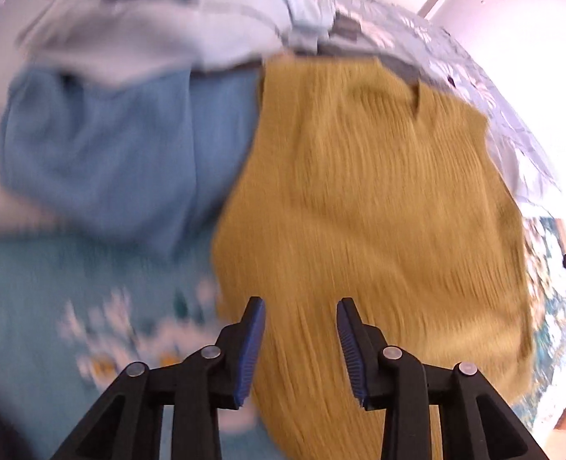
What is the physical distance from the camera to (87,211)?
15.8cm

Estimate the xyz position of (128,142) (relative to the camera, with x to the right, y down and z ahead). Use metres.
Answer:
(-0.123, -0.069, 0.169)

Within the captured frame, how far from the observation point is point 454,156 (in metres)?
0.279

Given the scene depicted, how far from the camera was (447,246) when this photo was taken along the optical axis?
251 mm

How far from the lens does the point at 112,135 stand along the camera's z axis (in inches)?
6.28

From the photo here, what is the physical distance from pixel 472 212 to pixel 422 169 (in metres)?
0.101

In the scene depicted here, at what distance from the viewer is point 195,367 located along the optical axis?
0.068 meters

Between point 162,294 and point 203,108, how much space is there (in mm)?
168

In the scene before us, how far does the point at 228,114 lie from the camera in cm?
21.3

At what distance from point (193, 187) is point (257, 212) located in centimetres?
5.6

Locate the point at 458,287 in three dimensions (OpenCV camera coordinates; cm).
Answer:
(20.2, 6.7, 24.1)

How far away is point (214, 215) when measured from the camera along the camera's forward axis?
0.760 ft

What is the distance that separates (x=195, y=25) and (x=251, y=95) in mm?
92

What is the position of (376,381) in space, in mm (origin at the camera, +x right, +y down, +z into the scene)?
(28, 46, 65)

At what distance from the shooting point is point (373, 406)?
6.1 centimetres

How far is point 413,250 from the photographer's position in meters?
0.238

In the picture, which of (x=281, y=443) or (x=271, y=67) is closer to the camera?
(x=281, y=443)

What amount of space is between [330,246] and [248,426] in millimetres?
175

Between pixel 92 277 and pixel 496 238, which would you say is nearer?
pixel 92 277

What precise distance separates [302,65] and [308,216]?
0.168 metres

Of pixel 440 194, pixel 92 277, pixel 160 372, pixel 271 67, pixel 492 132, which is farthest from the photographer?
pixel 492 132

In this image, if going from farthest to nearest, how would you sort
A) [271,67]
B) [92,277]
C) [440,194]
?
[440,194], [271,67], [92,277]

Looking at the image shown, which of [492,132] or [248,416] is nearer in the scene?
[248,416]
